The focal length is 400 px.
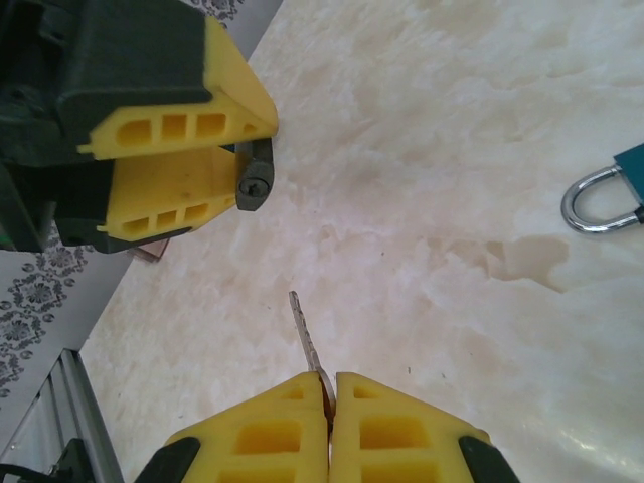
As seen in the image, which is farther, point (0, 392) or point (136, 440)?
point (0, 392)

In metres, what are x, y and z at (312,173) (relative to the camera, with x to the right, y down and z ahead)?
(-0.009, -0.065, 0.355)

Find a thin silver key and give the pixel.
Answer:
(307,337)

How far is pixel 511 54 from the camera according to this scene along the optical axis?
0.850 feet

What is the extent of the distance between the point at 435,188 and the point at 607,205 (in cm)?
9.6

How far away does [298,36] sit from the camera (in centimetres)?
52.5

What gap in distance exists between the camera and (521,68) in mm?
248

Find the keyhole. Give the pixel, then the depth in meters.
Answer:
(257,187), 0.152 meters

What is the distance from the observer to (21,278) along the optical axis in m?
0.549

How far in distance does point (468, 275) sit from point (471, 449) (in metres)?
0.161

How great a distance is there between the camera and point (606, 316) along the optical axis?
0.531ft

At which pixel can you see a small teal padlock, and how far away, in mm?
(609,192), 181 mm

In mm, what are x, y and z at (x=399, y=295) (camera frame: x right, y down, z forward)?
(46, 29, 235)

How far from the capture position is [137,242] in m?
0.160

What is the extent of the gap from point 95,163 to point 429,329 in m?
0.174

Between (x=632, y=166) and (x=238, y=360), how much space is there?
0.892 feet

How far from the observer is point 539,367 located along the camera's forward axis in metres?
0.170

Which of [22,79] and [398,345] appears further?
[398,345]

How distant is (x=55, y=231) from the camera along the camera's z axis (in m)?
0.561

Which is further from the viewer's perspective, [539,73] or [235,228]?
[235,228]
